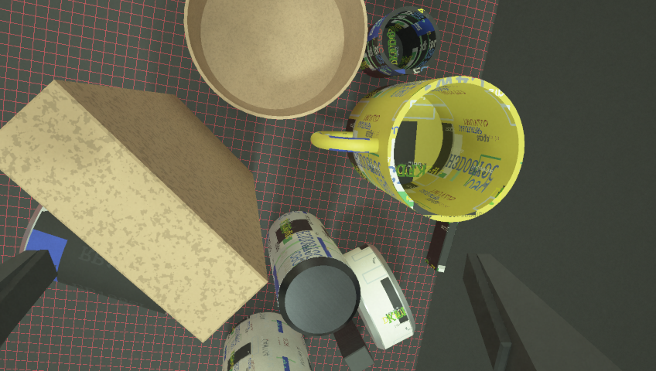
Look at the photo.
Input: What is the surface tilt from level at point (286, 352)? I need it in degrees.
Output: 90°.
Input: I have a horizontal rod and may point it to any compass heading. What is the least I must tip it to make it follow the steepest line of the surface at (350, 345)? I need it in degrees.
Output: 90°.
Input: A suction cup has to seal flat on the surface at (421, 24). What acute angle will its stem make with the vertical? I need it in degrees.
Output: 89°.
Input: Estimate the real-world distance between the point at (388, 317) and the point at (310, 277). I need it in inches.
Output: 3.9in.
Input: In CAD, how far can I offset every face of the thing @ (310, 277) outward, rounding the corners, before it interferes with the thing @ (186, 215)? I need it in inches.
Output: 1.7in.
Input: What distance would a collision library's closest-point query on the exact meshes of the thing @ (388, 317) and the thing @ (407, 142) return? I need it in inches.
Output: 1.8in.
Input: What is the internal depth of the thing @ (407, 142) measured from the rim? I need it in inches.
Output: 4.6in.
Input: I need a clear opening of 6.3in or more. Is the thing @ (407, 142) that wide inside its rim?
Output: No.
